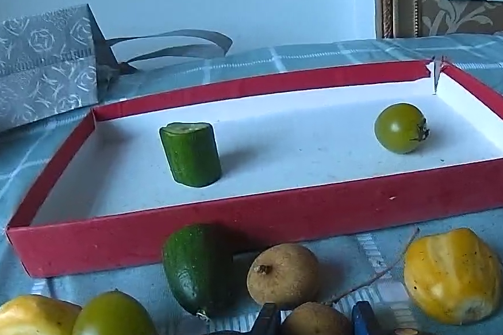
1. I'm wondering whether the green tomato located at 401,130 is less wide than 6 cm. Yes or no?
Yes
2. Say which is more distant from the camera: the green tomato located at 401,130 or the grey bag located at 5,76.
The grey bag
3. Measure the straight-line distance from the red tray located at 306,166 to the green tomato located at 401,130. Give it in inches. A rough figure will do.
3 in
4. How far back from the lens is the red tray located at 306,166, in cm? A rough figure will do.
28 cm
